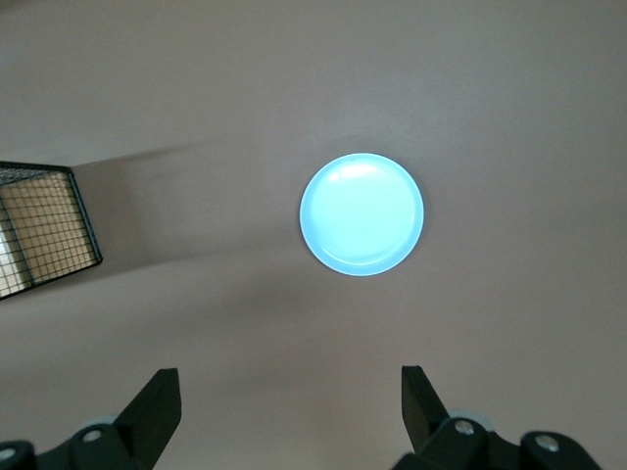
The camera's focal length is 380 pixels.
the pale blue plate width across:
18.7cm
